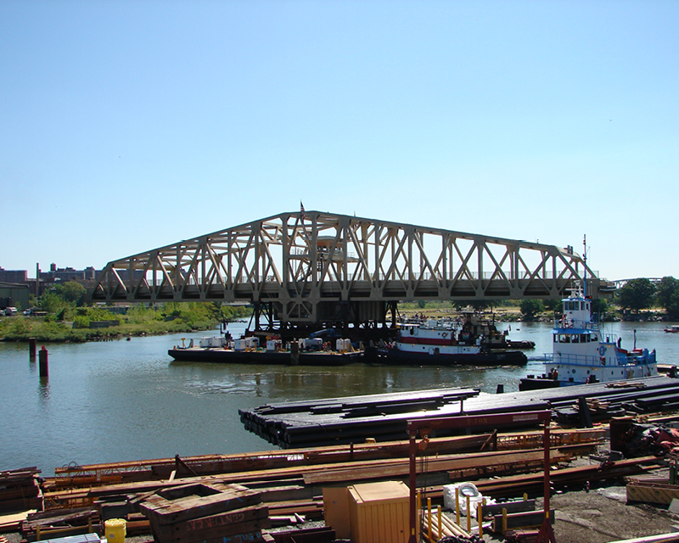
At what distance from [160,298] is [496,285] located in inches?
1726

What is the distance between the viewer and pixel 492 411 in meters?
22.2

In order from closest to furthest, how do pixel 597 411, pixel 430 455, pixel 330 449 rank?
pixel 430 455, pixel 330 449, pixel 597 411

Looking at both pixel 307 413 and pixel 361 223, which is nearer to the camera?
pixel 307 413

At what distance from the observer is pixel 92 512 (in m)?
11.4

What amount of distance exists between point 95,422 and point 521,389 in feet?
76.2

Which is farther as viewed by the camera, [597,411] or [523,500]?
[597,411]

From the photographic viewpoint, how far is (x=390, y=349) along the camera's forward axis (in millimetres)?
52344

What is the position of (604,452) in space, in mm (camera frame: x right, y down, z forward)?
(7907, 5402, 16812)

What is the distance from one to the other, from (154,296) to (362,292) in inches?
1165

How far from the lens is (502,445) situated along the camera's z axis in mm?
17469

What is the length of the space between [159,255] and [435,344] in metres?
40.1

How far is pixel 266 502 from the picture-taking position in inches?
483

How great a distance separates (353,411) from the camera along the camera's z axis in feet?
72.5

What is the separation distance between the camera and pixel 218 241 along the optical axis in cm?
7038

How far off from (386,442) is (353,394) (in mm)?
16825

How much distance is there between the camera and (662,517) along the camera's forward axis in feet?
38.2

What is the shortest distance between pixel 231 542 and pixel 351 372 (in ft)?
126

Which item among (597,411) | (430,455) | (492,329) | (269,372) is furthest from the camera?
(492,329)

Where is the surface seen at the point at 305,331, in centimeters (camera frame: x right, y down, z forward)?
(-400, 696, 6562)

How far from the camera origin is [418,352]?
166 feet

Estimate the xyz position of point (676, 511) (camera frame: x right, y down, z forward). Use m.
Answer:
(7.08, 5.03, 11.83)

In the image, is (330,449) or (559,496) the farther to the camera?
(330,449)
